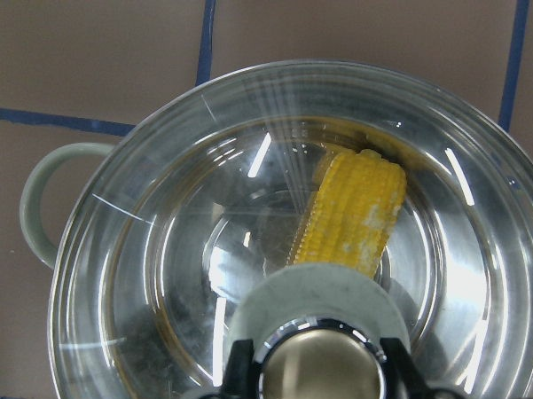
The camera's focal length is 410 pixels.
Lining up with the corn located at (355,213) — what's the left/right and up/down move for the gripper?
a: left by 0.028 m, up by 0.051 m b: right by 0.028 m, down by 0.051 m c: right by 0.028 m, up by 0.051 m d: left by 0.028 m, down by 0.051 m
c
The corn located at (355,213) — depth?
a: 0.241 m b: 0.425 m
a
